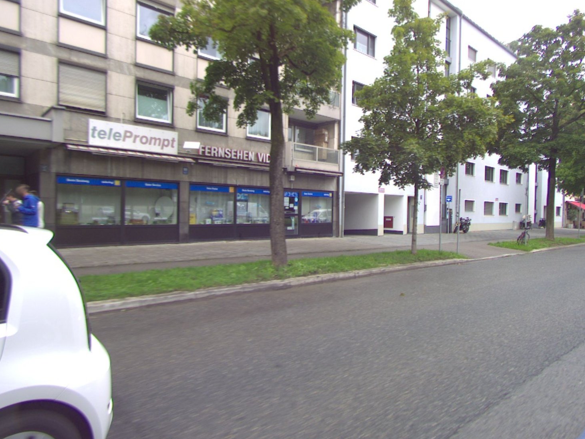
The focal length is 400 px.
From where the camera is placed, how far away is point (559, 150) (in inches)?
902

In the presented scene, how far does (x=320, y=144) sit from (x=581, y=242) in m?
16.4

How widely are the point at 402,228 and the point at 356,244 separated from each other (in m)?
9.08

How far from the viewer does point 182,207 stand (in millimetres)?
14816

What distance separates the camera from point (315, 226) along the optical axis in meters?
19.6

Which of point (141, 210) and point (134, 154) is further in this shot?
point (141, 210)

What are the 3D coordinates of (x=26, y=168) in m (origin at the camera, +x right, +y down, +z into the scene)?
(-9.09, -1.69, 13.59)

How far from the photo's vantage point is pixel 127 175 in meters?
13.5

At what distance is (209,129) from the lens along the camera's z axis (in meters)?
15.5

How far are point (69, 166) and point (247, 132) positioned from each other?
691cm

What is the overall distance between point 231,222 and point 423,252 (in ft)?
25.3

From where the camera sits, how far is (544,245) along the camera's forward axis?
784 inches

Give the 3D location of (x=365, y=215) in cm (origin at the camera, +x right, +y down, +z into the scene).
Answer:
(435, -25, 2364)

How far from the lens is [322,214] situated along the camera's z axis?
2044cm

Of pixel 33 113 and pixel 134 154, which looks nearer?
pixel 33 113

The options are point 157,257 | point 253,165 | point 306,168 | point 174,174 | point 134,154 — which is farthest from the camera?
point 306,168

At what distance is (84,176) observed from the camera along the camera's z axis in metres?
12.7

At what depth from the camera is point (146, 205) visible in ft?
48.9

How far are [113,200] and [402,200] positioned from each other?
1703 cm

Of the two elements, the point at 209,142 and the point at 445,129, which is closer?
the point at 445,129

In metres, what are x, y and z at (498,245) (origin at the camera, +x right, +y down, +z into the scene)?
(10.05, 1.21, 19.38)

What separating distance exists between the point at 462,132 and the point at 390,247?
18.5 ft

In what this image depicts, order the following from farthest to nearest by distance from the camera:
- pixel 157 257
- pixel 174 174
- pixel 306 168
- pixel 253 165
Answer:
pixel 306 168 → pixel 253 165 → pixel 174 174 → pixel 157 257
